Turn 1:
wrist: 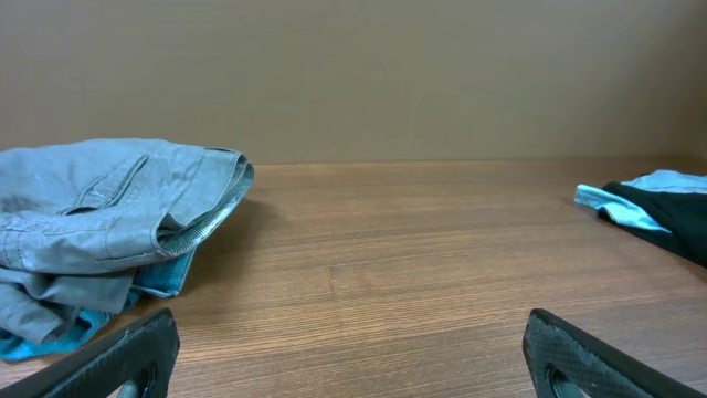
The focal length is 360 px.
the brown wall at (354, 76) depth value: 56.5 centimeters
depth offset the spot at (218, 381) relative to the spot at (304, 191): -26.9 centimeters
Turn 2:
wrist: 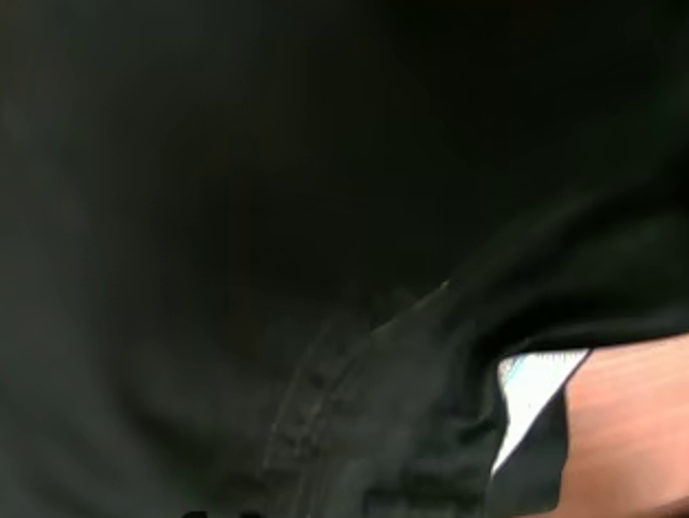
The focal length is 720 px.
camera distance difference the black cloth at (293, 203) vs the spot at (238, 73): 3.0 centimeters
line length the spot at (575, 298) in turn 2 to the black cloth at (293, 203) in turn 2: 14.5 centimeters
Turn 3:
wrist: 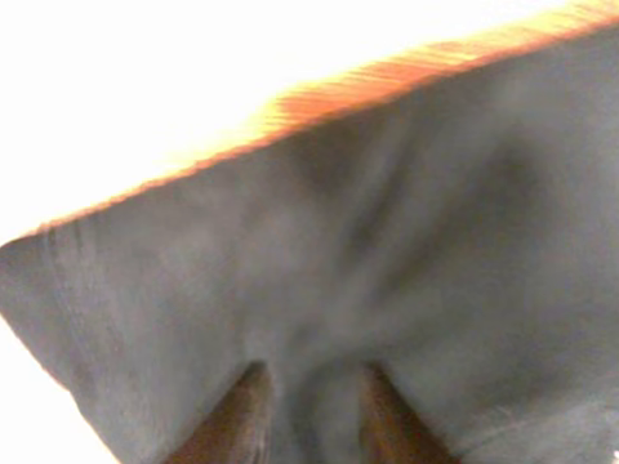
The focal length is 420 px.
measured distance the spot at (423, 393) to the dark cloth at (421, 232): 8.1 centimeters
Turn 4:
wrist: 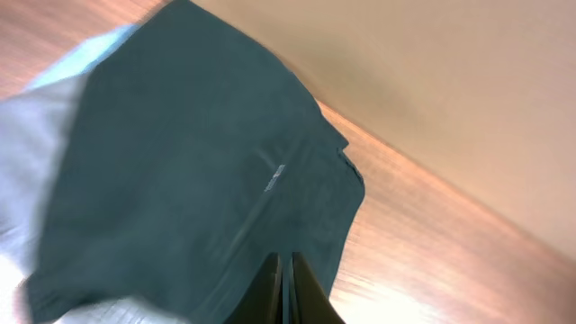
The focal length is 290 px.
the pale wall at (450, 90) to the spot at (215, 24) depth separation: 7.7 centimeters
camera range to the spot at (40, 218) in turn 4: 17.8 centimeters
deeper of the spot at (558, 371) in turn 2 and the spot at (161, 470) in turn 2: The spot at (558, 371) in turn 2
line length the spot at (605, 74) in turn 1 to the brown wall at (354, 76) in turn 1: 48.3 centimeters
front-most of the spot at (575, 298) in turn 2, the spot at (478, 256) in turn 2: The spot at (478, 256) in turn 2
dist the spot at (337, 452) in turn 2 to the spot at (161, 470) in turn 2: 7.2 centimeters
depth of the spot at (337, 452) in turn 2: 28.2 centimeters
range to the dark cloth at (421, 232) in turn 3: 18.2 centimeters
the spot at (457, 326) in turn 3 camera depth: 20.0 centimeters
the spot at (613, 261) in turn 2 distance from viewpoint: 30.3 centimeters
